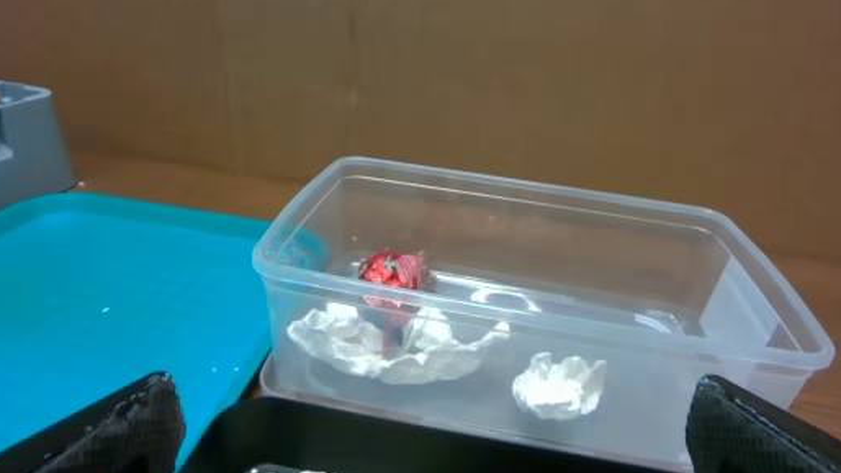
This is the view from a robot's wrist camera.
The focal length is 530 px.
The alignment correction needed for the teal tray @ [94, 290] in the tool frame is 10.5 inches left and 6.2 inches down.
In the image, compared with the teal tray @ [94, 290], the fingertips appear lower.
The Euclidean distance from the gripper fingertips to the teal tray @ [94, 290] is 16.2 inches.
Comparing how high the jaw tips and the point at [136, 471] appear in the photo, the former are higher.
